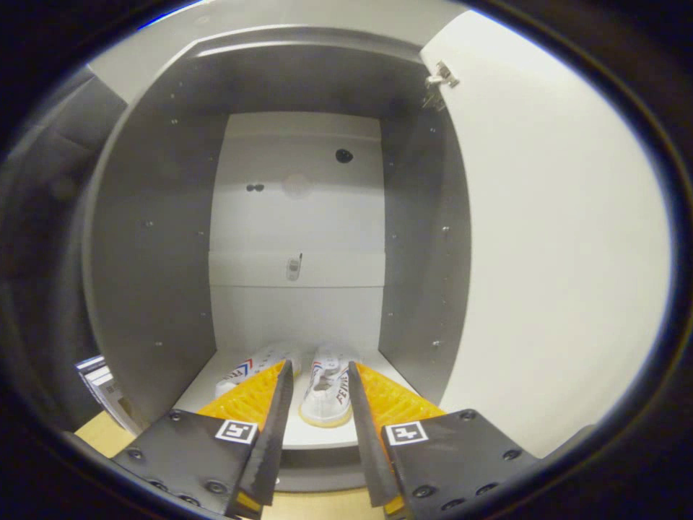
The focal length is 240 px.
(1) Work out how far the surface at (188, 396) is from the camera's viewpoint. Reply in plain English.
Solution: The picture puts the surface at (188, 396) at a depth of 20.7 cm.
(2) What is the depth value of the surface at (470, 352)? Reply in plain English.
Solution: Relative to the camera, the surface at (470, 352) sits at a depth of 19.5 cm.
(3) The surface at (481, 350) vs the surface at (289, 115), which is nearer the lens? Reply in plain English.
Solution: Of the surface at (481, 350) and the surface at (289, 115), nearest the camera position is the surface at (481, 350).
